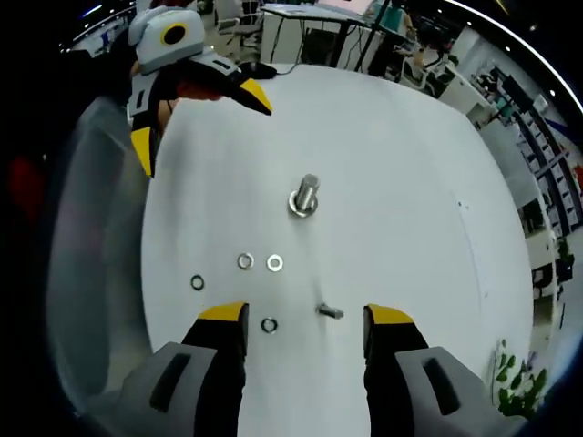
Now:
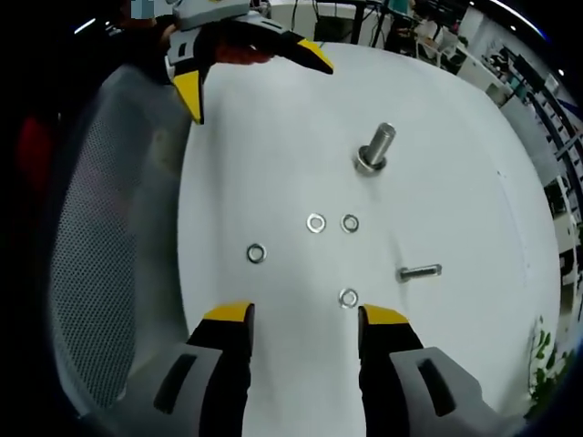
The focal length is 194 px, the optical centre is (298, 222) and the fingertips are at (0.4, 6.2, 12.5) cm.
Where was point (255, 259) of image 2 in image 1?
[197, 287]
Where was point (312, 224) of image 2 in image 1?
[243, 261]
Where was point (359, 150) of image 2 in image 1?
[292, 195]
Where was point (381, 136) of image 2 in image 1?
[306, 186]
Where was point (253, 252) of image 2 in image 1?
[196, 281]
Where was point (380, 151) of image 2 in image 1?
[308, 199]
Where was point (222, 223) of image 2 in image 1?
[175, 255]
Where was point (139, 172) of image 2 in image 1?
[112, 203]
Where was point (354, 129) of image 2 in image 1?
[297, 169]
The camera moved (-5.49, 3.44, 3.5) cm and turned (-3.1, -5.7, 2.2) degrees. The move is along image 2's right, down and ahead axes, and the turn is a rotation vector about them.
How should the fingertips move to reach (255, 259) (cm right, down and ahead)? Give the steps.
Same point in image 1: (197, 287)
Lens distortion: too large to triangulate
Depth by eye ≈ 17.7 cm
Right of the camera ≈ -4.1 cm
Down from the camera ≈ 3.5 cm
From the fingertips = (right, down, depth) - fingertips = (-4.1, 3.5, 17.7) - (0.4, 6.2, 12.5) = (-4.5, -2.7, 5.2) cm
Between the fingers? no
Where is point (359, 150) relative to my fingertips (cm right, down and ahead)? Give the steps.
Same point in image 1: (292, 195)
Lens distortion: too large to triangulate
Depth by eye ≈ 20.1 cm
Right of the camera ≈ 6.9 cm
Down from the camera ≈ -8.2 cm
From the fingertips = (right, down, depth) - fingertips = (6.9, -8.2, 20.1) - (0.4, 6.2, 12.5) = (6.5, -14.4, 7.6) cm
Between the fingers? no
